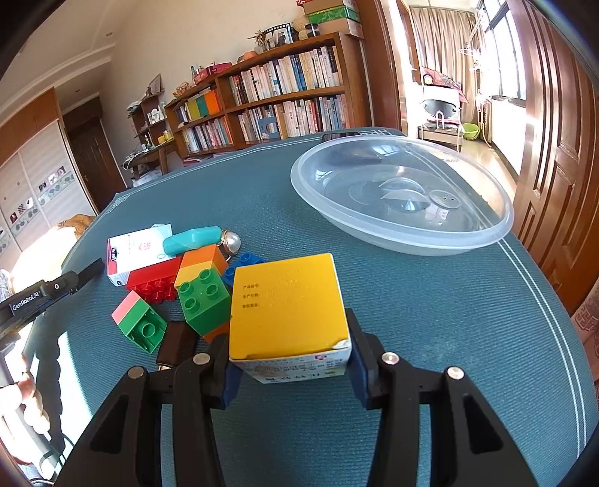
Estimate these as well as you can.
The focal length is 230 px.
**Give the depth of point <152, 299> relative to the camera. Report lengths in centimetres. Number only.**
18

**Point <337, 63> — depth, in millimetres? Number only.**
741

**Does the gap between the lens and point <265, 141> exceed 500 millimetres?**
yes

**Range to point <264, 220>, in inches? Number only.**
9

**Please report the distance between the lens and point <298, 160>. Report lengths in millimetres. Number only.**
225

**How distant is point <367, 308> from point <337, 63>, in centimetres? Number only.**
108

